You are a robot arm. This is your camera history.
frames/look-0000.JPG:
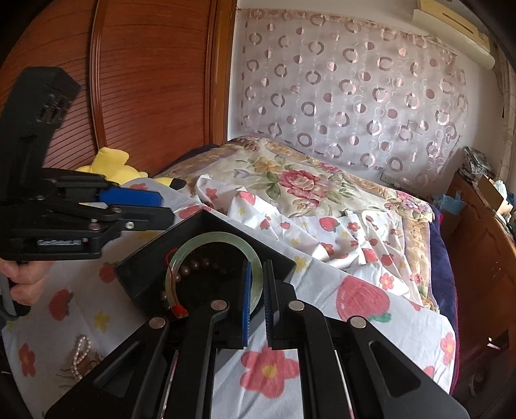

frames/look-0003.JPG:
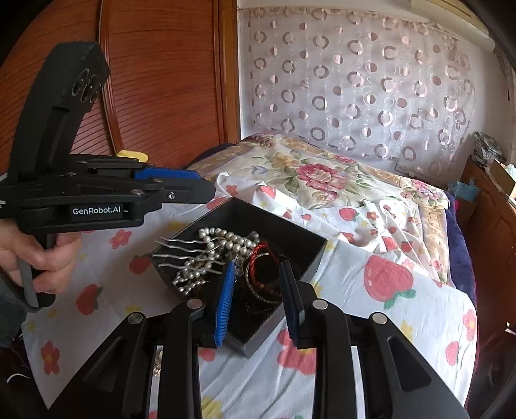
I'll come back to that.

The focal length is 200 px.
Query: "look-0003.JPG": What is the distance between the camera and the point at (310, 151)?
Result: 118.0 centimetres.
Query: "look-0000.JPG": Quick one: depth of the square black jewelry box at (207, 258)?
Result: 21.8 centimetres.
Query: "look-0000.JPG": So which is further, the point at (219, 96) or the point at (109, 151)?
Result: The point at (219, 96).
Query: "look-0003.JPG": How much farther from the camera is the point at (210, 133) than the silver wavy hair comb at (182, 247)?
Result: 94.9 centimetres.
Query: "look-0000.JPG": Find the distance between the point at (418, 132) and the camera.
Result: 120.7 centimetres.
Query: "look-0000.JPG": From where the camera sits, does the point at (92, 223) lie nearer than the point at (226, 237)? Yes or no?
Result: Yes.
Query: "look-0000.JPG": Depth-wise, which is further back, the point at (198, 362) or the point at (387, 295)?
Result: The point at (387, 295).
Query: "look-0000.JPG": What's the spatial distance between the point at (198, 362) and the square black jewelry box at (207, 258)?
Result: 17.4 centimetres.
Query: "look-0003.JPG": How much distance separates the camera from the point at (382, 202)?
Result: 78.0 centimetres.
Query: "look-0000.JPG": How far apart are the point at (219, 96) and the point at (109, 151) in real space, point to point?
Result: 169.7 centimetres.
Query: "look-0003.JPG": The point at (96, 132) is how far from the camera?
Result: 56.7 centimetres.
